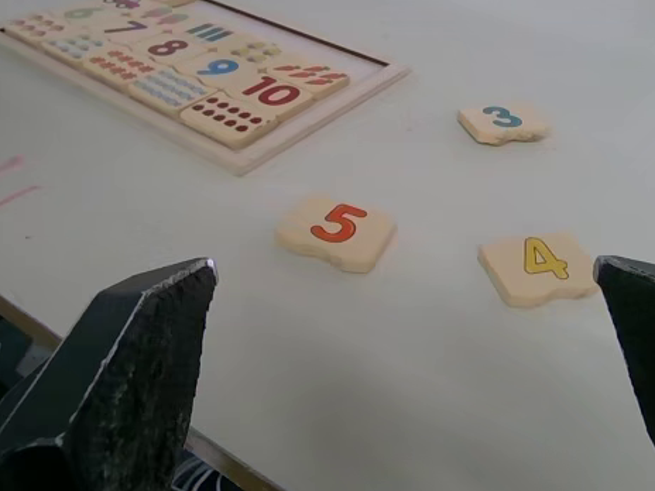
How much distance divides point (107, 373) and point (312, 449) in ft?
0.281

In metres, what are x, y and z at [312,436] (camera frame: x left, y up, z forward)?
(0.004, -0.049, 0.141)

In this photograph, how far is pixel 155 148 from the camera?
9.23 inches

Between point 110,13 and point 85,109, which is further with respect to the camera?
point 110,13

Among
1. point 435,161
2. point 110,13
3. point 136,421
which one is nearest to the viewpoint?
point 136,421

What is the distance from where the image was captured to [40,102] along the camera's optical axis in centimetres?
25.9

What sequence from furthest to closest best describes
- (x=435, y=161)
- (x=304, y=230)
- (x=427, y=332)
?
1. (x=435, y=161)
2. (x=304, y=230)
3. (x=427, y=332)

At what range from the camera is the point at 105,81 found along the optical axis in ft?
0.882

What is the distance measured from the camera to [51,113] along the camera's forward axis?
252 mm

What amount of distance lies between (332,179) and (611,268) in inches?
5.65

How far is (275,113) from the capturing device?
9.84 inches

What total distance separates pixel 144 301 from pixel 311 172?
0.516 feet

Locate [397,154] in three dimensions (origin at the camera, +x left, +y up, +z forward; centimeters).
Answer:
(-3.0, 3.9, 23.8)

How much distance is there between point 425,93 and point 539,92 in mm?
62

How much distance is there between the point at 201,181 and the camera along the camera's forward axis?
0.219 meters

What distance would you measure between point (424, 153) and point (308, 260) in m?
0.084

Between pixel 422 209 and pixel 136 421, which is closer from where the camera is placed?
pixel 136 421

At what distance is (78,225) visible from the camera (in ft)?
0.649

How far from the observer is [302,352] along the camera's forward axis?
16.0cm

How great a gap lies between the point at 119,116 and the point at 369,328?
0.159 meters

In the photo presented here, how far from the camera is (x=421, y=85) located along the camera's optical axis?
286 mm

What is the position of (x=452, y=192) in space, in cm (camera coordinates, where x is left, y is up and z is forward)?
(-5.0, 2.1, 21.9)

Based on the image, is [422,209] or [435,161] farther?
[435,161]
